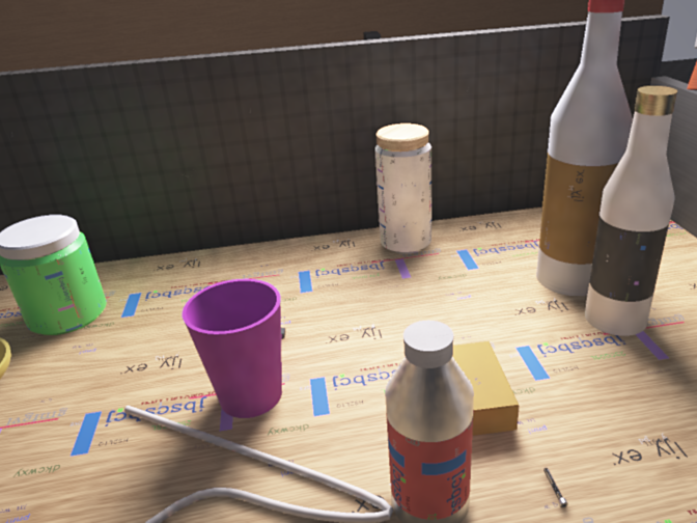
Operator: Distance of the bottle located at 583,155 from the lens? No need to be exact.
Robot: Somewhere near 55 centimetres.
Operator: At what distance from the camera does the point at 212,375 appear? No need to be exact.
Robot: Looks like 49 centimetres.
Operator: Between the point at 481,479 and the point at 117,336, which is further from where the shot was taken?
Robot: I think the point at 117,336.
